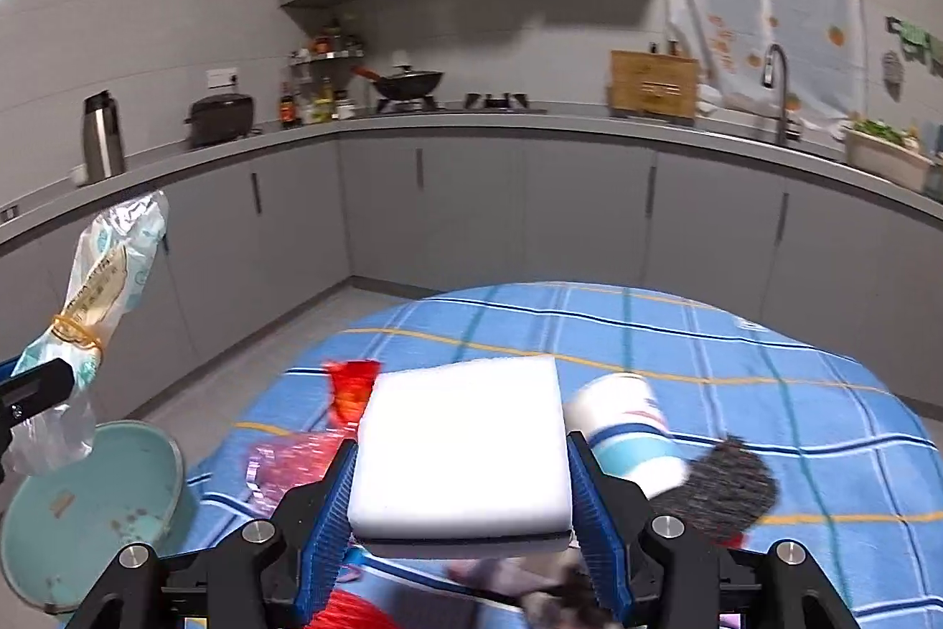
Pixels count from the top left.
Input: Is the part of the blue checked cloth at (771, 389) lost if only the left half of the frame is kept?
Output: Yes.
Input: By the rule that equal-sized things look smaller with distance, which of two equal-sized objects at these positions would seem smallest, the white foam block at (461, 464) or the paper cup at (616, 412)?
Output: The paper cup.
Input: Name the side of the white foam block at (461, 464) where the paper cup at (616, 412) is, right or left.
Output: Right.
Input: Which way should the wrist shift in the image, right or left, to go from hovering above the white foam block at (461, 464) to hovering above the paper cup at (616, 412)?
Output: Right.
